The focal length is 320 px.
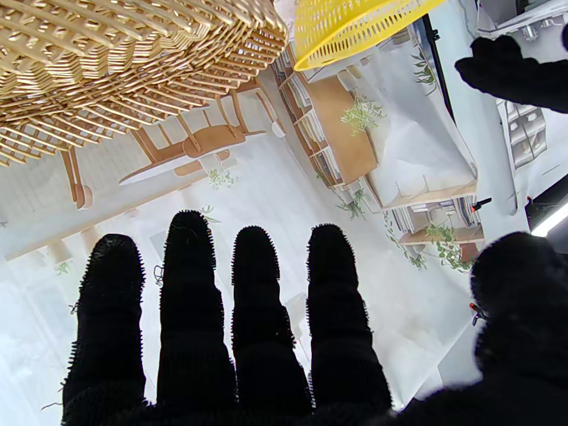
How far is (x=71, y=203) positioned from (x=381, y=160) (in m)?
0.974

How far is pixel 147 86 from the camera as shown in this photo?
0.348 m

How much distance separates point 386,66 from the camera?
4.009 feet

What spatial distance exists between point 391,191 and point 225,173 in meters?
0.678

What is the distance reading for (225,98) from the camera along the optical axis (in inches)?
32.64

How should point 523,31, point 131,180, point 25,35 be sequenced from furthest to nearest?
point 523,31, point 131,180, point 25,35

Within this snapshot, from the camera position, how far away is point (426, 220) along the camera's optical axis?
1.265m

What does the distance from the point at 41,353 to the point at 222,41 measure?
59.0 centimetres

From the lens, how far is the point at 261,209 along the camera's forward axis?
801mm

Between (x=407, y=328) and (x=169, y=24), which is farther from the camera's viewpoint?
(x=407, y=328)

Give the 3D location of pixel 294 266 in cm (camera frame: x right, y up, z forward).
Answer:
(2.6, -13.6, 82.4)

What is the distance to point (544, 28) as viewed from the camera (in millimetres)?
2498

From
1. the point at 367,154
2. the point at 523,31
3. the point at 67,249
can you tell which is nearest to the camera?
the point at 67,249

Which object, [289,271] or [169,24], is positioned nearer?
[169,24]

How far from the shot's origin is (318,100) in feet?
3.489

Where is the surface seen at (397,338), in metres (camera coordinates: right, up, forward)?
(0.352, -0.393, 1.023)

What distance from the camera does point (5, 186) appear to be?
55.2 centimetres

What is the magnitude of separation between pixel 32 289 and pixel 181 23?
58.4cm

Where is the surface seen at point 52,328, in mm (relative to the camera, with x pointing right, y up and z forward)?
(-411, -206, 549)

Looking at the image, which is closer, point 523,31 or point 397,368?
point 397,368

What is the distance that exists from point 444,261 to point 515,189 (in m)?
1.256

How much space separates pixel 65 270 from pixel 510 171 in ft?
7.926

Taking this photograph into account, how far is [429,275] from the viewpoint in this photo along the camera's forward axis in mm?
1205
